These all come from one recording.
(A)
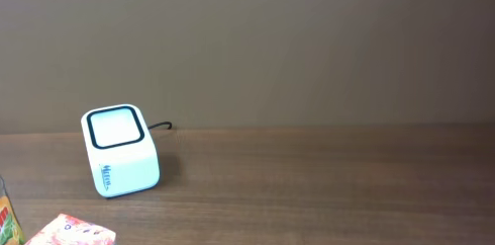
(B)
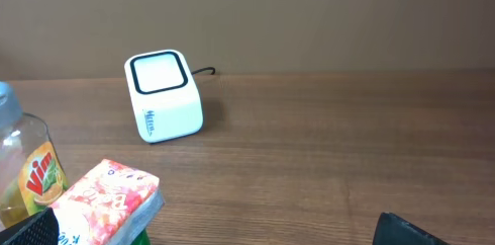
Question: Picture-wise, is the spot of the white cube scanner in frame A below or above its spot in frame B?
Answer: Below.

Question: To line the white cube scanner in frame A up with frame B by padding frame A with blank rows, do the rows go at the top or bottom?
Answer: Bottom.

